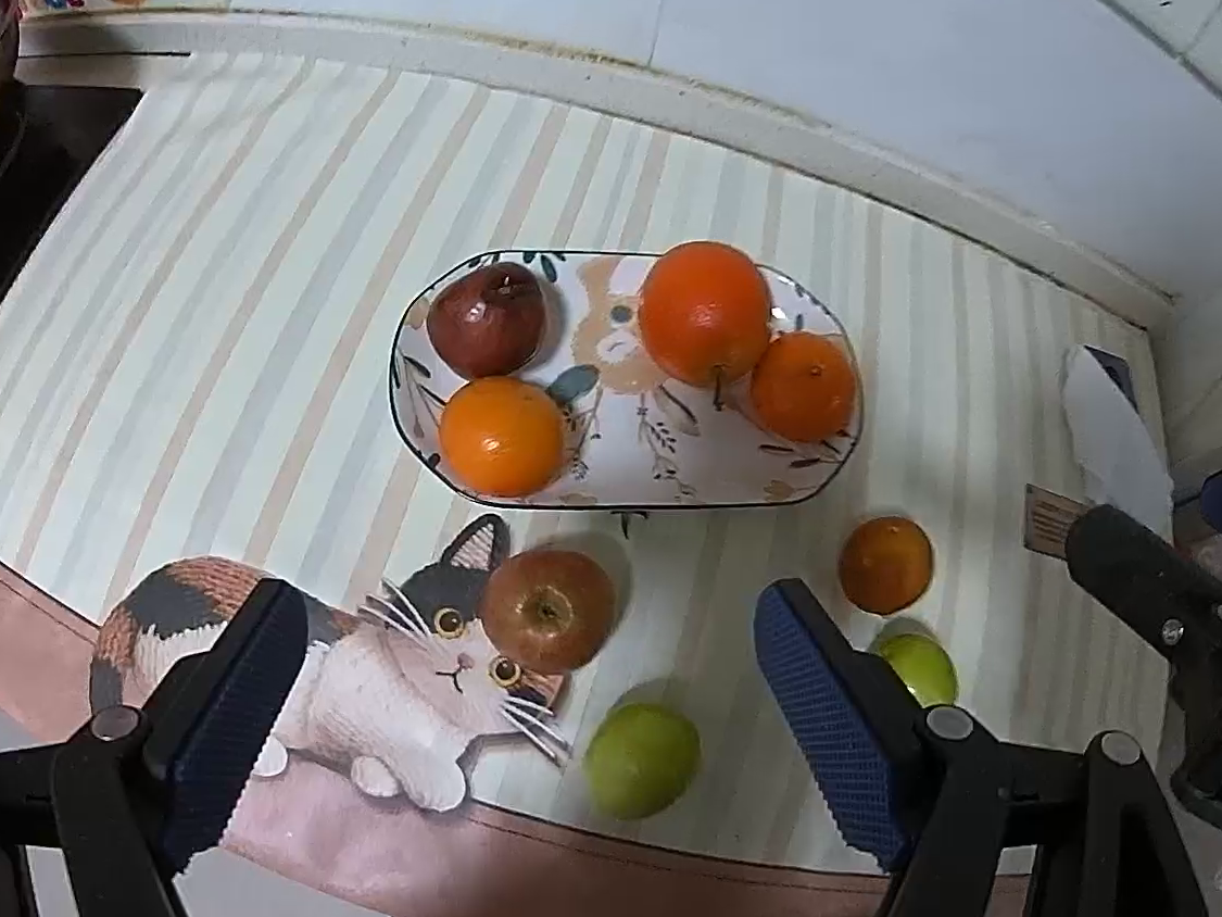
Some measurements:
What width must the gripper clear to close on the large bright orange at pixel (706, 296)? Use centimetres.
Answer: 7.0 cm
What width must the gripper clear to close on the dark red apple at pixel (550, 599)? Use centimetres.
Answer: 6.0 cm
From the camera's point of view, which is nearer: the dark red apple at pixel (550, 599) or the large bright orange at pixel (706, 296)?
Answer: The dark red apple
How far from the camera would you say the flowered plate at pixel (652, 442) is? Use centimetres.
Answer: 36.9 cm
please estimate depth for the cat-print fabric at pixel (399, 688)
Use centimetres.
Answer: 31.8 cm
